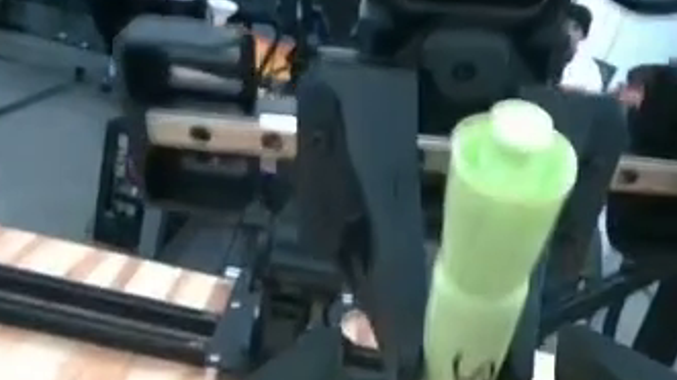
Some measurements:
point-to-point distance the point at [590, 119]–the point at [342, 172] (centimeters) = 6.2
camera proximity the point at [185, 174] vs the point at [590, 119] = point at [590, 119]
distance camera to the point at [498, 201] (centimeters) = 9.3
